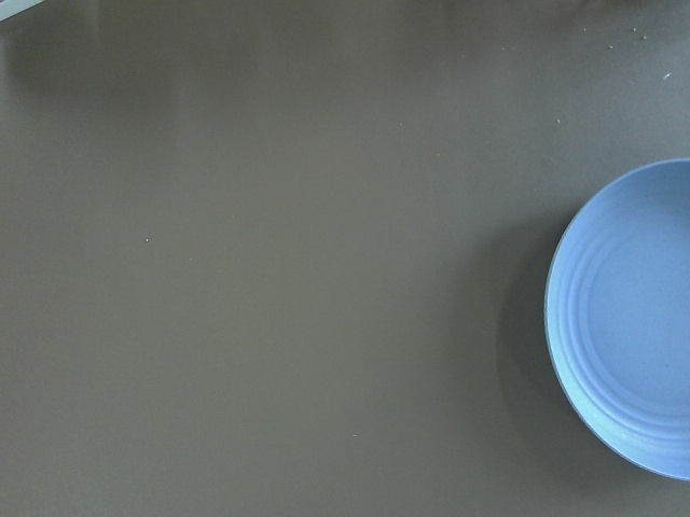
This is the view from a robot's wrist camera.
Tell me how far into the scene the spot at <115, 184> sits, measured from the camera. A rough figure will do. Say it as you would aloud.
Three hundred sixty millimetres
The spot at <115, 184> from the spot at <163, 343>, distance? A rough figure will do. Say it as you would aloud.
One hundred nineteen millimetres
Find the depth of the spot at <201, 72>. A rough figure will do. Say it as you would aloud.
Three hundred seventy-one millimetres
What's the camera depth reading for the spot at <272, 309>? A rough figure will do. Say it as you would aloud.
Three hundred fifty-nine millimetres
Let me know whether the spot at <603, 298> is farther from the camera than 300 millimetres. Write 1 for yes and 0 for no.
1
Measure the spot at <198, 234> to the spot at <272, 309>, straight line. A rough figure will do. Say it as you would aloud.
Seventy-six millimetres
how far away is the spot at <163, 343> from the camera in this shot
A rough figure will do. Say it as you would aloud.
Three hundred fifty-three millimetres
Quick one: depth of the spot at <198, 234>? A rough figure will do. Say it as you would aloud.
Three hundred sixty-one millimetres
